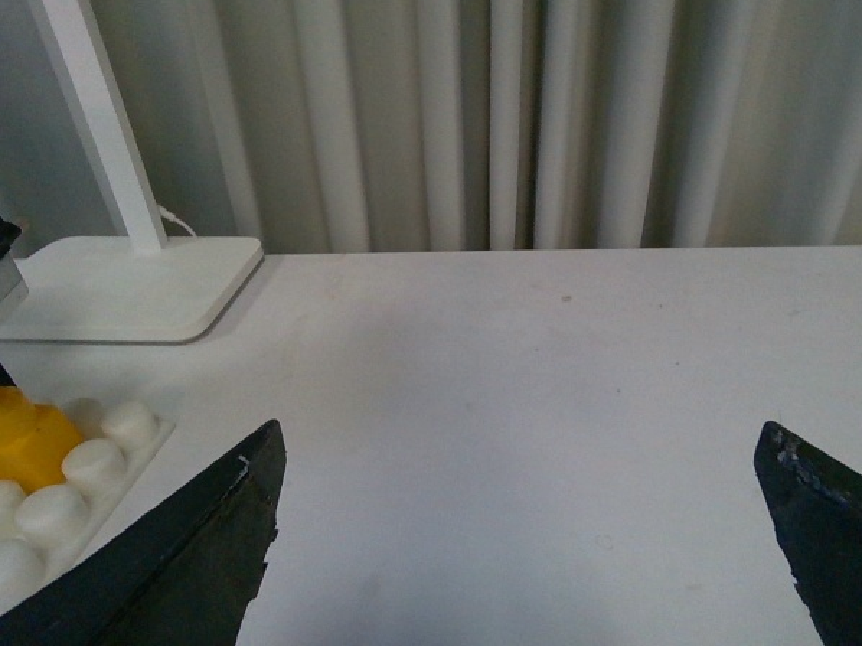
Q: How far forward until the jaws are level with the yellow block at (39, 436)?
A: 146 mm
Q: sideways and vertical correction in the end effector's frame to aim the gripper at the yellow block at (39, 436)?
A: 229 mm left / 137 mm down
